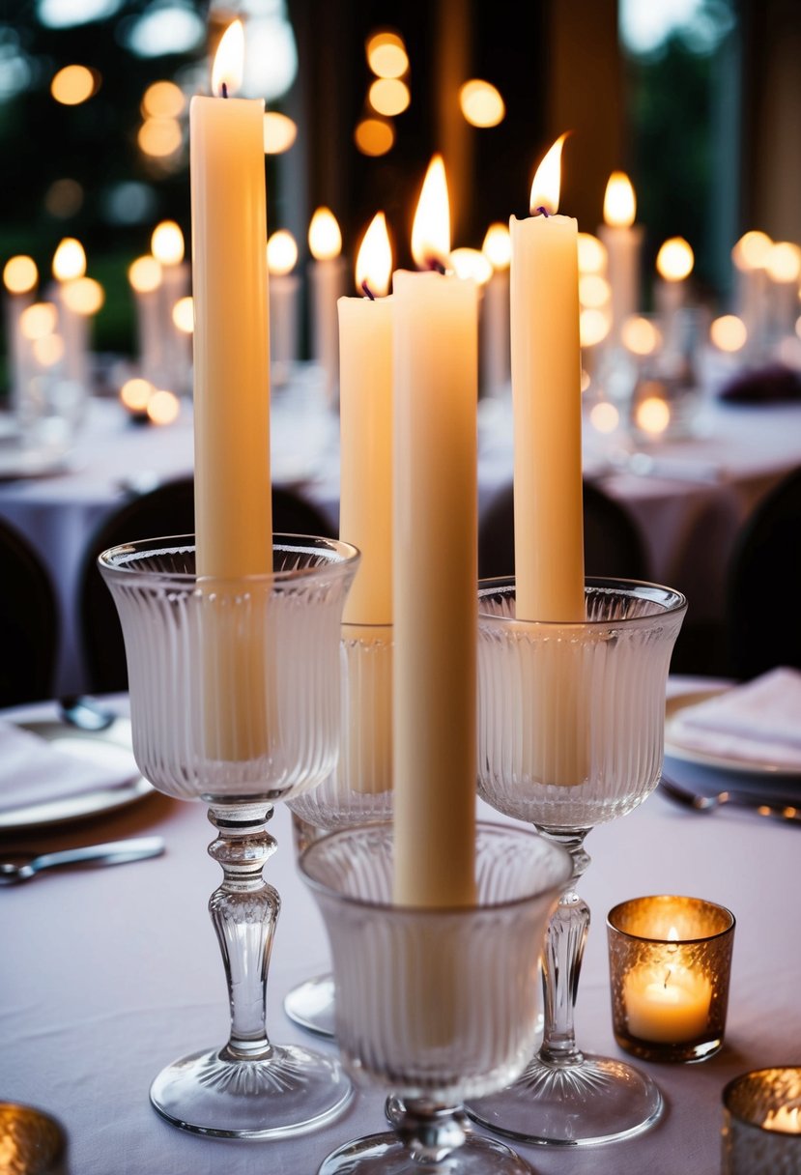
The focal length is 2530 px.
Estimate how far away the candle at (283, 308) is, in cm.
418.5
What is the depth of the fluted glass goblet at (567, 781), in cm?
104.3
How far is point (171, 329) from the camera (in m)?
4.689
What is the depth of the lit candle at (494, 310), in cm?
402.4
